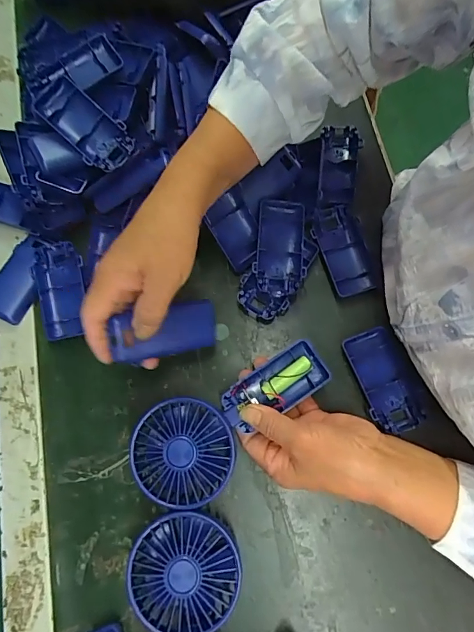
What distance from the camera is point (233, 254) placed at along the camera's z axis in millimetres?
415

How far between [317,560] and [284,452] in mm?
108

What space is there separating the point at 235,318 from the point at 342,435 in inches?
6.17

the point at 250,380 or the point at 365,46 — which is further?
the point at 250,380

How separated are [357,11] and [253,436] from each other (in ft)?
1.069

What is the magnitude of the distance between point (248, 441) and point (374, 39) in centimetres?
31.9

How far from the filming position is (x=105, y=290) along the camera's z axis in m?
0.300

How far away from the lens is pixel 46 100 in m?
0.382

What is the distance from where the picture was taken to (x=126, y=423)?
0.389 m

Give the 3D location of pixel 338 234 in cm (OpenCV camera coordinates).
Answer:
(10.6, -8.5, 43.0)

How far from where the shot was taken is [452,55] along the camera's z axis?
26.4cm

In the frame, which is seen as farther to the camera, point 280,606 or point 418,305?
point 280,606

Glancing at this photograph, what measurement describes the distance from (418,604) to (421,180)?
341mm

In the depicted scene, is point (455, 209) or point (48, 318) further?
point (48, 318)

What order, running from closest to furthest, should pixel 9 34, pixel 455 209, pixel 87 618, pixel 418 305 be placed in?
1. pixel 455 209
2. pixel 418 305
3. pixel 87 618
4. pixel 9 34

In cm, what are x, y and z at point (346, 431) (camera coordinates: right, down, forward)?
(8.5, 9.0, 32.3)

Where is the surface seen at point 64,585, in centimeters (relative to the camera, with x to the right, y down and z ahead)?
(-14.7, 22.9, 35.2)

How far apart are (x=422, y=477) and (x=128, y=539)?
25.0cm

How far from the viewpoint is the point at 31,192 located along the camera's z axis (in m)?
0.391

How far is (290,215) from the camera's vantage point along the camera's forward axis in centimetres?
41.8

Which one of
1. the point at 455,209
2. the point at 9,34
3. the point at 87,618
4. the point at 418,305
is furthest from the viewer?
the point at 9,34

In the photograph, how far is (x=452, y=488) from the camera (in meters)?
0.298

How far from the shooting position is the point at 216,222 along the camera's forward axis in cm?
40.0
